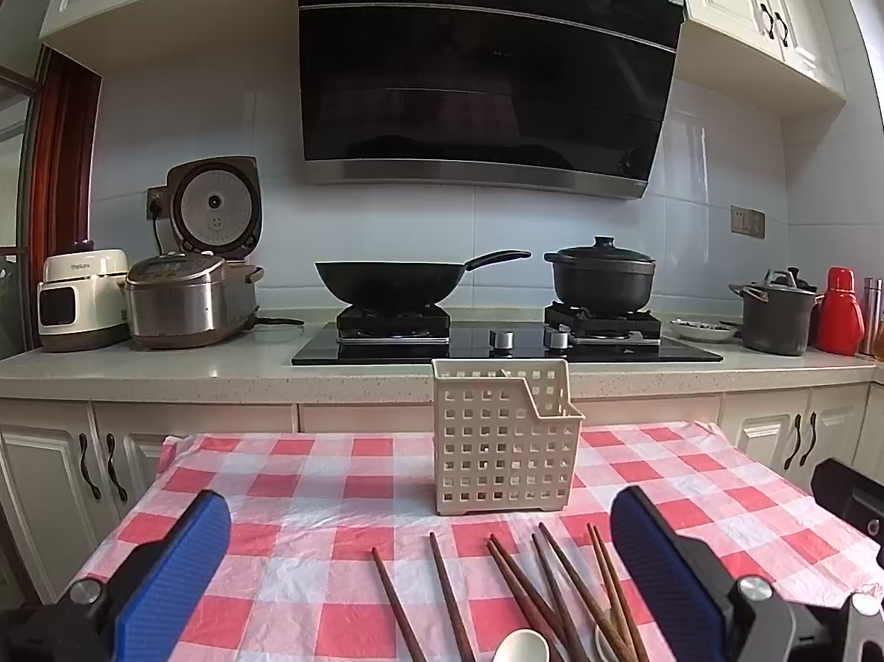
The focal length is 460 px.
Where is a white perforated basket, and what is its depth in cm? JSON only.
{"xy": [502, 441], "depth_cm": 43.4}
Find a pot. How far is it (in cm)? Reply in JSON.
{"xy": [603, 278], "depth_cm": 86.0}
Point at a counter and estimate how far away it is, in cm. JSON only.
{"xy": [126, 374], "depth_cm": 64.7}
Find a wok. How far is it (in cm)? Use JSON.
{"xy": [394, 281], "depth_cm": 82.6}
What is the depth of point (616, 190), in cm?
110.2
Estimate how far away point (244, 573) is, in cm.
34.6
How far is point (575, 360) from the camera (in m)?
0.75
